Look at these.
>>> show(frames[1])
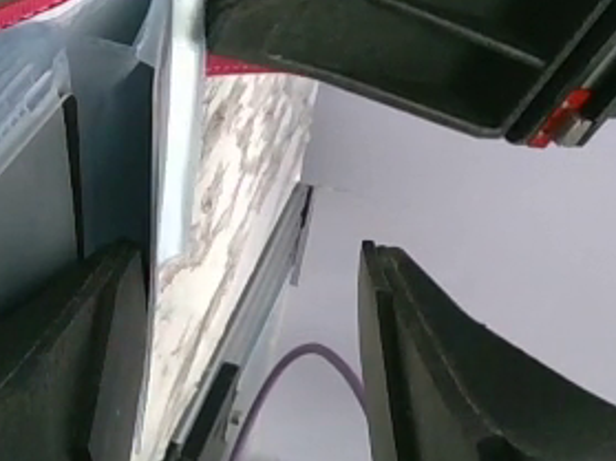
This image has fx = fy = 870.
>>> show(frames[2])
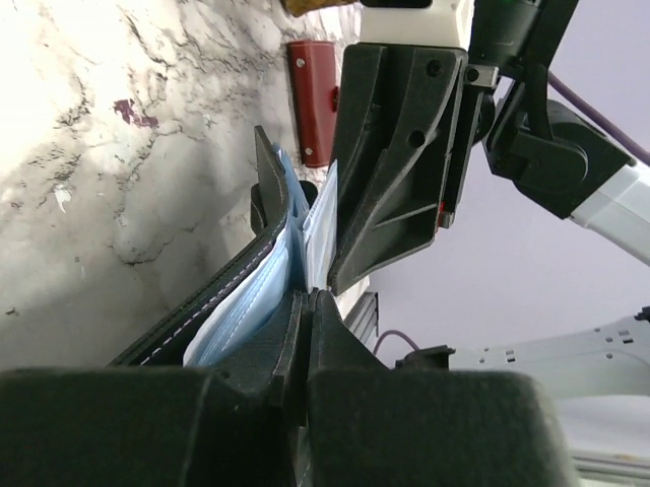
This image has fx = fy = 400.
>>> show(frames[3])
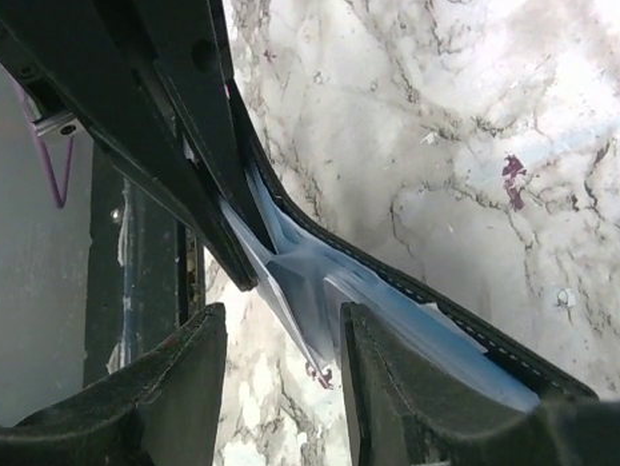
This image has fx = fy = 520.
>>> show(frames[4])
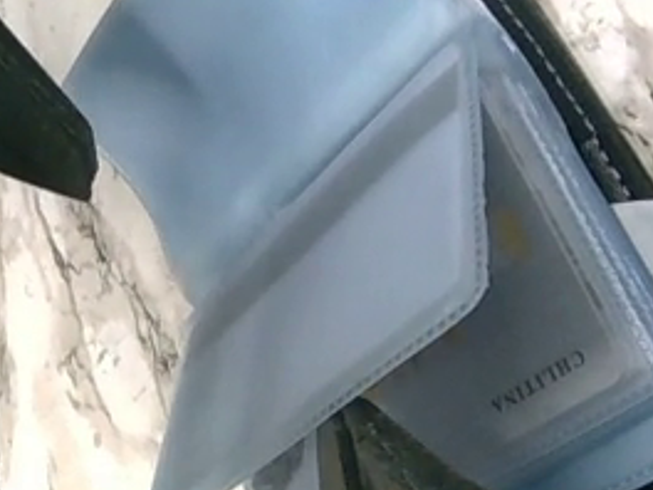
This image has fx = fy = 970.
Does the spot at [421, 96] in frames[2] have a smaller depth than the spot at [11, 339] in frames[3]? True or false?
true
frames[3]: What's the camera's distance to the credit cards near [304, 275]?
16.0 cm
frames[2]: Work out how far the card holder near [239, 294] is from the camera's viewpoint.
9.8 cm
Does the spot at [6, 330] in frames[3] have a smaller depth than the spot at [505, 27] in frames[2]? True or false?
false
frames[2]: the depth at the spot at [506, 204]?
69.5 cm
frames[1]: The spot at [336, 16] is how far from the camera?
18.8 cm
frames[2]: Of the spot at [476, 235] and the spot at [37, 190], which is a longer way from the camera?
the spot at [476, 235]
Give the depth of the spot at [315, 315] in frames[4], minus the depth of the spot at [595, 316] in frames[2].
-53.9 cm
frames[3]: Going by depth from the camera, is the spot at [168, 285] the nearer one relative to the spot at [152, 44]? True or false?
false
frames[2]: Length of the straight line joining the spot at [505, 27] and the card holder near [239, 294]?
22.8 cm
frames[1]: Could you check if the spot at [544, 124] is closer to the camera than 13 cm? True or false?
false
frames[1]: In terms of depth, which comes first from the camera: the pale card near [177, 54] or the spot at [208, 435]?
the pale card near [177, 54]
